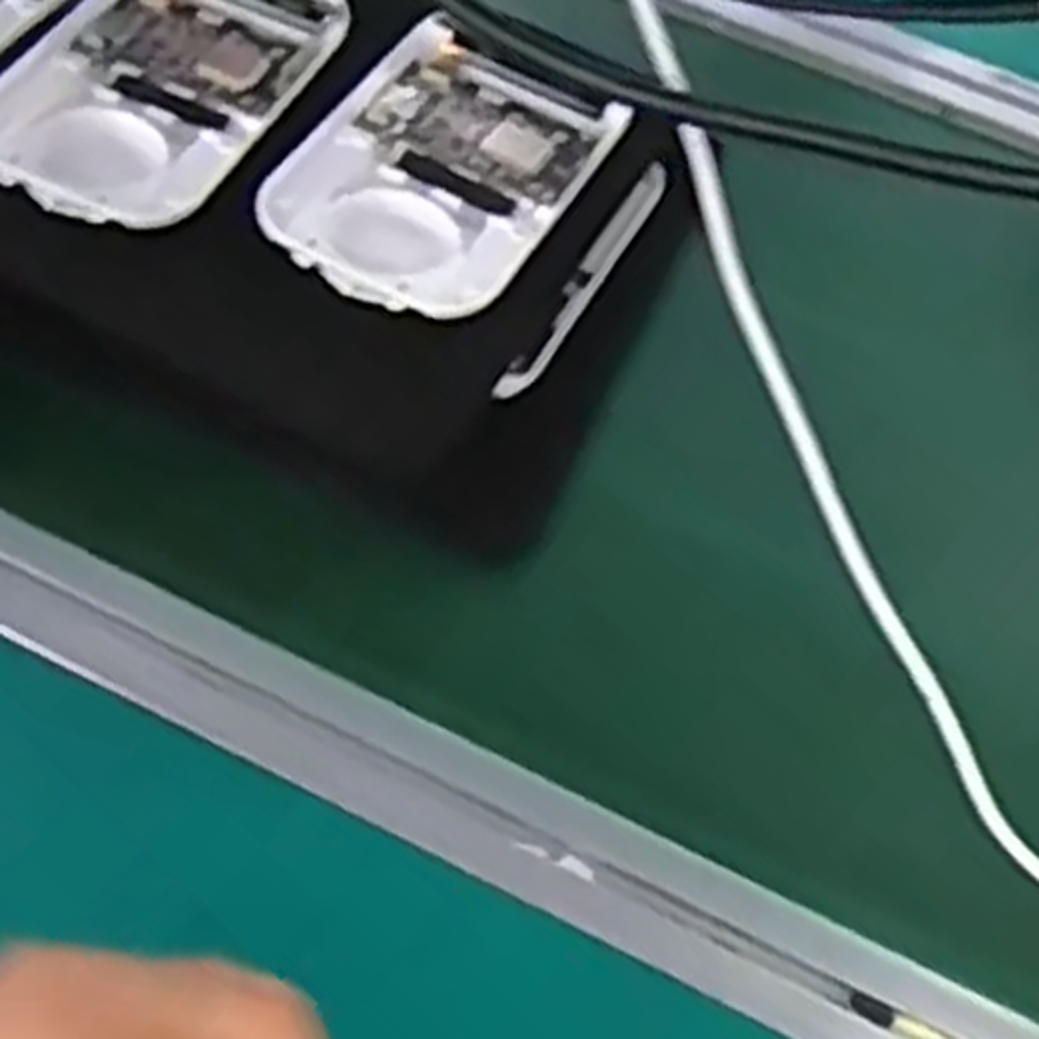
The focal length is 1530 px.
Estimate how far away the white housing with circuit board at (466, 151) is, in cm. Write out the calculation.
Edges: (511, 73), (341, 295)
Real size ≈ 10.7 cm
Apparent size = sqrt((511 - 341)^2 + (295 - 73)^2) = 280 px
Distance from the camera = focal length * real size / apparent size = 1530 * 10.7 / 280 = 58.5 cm
